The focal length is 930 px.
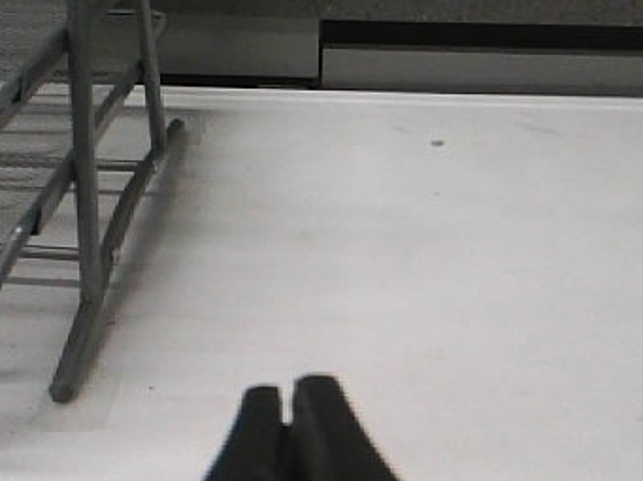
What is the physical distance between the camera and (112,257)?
454mm

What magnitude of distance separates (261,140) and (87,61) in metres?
0.225

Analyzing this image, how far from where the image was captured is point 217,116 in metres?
0.648

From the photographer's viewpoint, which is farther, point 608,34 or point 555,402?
point 608,34

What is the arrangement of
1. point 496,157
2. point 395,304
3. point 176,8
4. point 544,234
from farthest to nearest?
point 176,8, point 496,157, point 544,234, point 395,304

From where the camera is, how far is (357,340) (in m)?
0.430

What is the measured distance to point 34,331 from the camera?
1.403 ft

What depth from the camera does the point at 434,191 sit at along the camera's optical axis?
21.99 inches

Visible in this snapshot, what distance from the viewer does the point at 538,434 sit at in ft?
1.244

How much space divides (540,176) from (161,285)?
25.2 centimetres

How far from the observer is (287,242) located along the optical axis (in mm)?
503

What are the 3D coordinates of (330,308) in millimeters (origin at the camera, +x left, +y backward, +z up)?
(-4, -451, -33)

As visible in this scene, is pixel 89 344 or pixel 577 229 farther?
pixel 577 229

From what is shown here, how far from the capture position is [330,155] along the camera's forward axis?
599 mm

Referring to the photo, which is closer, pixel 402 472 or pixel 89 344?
pixel 402 472

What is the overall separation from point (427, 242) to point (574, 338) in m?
0.102

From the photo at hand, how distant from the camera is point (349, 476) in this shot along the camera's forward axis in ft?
0.290

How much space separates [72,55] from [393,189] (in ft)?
0.748

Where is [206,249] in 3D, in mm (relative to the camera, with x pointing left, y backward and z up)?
(62, -495, -5)

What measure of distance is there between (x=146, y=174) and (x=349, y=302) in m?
0.152

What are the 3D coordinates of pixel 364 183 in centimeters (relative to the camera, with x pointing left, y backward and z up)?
(-2.6, -56.4, 3.4)

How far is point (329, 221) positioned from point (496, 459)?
195mm

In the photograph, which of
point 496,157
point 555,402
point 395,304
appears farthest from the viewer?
point 496,157
